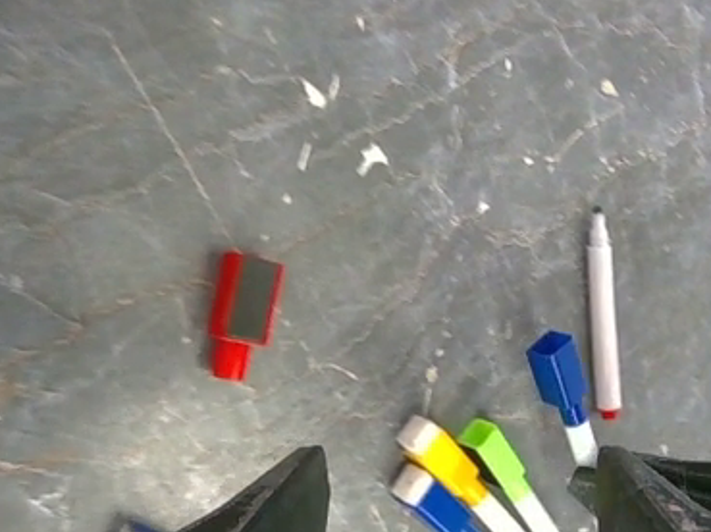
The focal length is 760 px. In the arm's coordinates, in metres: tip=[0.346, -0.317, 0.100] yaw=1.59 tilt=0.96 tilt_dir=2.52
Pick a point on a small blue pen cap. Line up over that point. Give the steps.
Small blue pen cap: at (555, 353)
Going straight down, the gripper lands at: (263, 392)
Offset right in the image ≈ 0.087 m
Offset up in the image ≈ 0.006 m
Image right, in the arm's axes = (cos(yaw), sin(yaw)) = (cos(1.59), sin(1.59)) = (-0.019, 1.000)
Image up, in the arm's axes = (-sin(yaw), cos(yaw)) = (-1.000, -0.019)
Move = offset right × image right + offset up × image up = 0.087 × (-0.019, 1.000) + 0.006 × (-1.000, -0.019) = (-0.008, 0.087) m
Target = tip + move = (0.346, -0.317) + (-0.008, 0.087) = (0.338, -0.230) m
Length of the move = √((-0.008)² + 0.087²) = 0.087 m
Lined up before moving (within 0.02 m)? 0.087 ≥ 0.02, so no
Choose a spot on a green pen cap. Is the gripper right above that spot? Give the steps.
Green pen cap: at (482, 434)
Going straight down, the gripper lands at: (263, 392)
Offset right in the image ≈ 0.075 m
Offset up in the image ≈ -0.023 m
Image right, in the arm's axes = (cos(yaw), sin(yaw)) = (cos(1.59), sin(1.59)) = (-0.019, 1.000)
Image up, in the arm's axes = (-sin(yaw), cos(yaw)) = (-1.000, -0.019)
Move = offset right × image right + offset up × image up = 0.075 × (-0.019, 1.000) + (-0.023) × (-1.000, -0.019) = (0.022, 0.075) m
Target = tip + move = (0.346, -0.317) + (0.022, 0.075) = (0.368, -0.242) m
Length of the move = √(0.022² + 0.075²) = 0.078 m
Lined up (within 0.02 m)? 0.078 ≥ 0.02, so no
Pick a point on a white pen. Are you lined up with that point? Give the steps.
White pen: at (602, 295)
Going straight down, the gripper lands at: (263, 392)
Offset right in the image ≈ 0.137 m
Offset up in the image ≈ 0.021 m
Image right, in the arm's axes = (cos(yaw), sin(yaw)) = (cos(1.59), sin(1.59)) = (-0.019, 1.000)
Image up, in the arm's axes = (-sin(yaw), cos(yaw)) = (-1.000, -0.019)
Move = offset right × image right + offset up × image up = 0.137 × (-0.019, 1.000) + 0.021 × (-1.000, -0.019) = (-0.024, 0.137) m
Target = tip + move = (0.346, -0.317) + (-0.024, 0.137) = (0.322, -0.180) m
Length of the move = √((-0.024)² + 0.137²) = 0.139 m
Lined up (within 0.02 m)? 0.139 ≥ 0.02, so no
